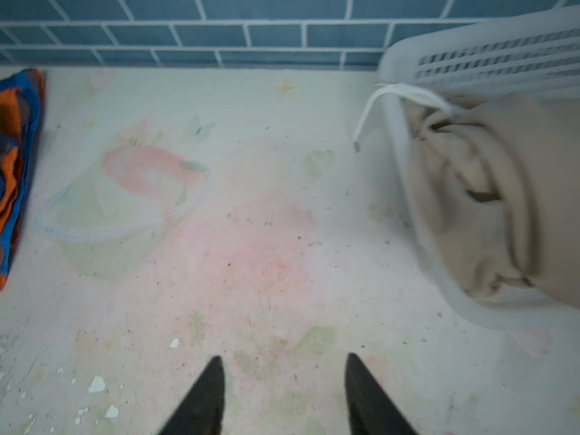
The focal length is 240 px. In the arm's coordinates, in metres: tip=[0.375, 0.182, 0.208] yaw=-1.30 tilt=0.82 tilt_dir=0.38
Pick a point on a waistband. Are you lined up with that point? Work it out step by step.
Waistband: at (515, 226)
Going straight down, the gripper lands at: (299, 334)
Offset right in the image ~ 0.159 m
Offset up in the image ~ 0.071 m
Image right, in the arm's axes = (cos(yaw), sin(yaw)) = (cos(-1.30), sin(-1.30)) = (0.267, -0.964)
Image up, in the arm's axes = (-sin(yaw), cos(yaw)) = (0.964, 0.267)
Move = offset right * image right + offset up * image up = 0.159 * (0.267, -0.964) + 0.071 * (0.964, 0.267) = (0.111, -0.134) m
Target = tip + move = (0.375, 0.182) + (0.111, -0.134) = (0.486, 0.048) m
Distance to move = sqrt(0.111**2 + (-0.134)**2) = 0.174 m
Lined up (within 0.02 m)? 0.174 >= 0.02, so no
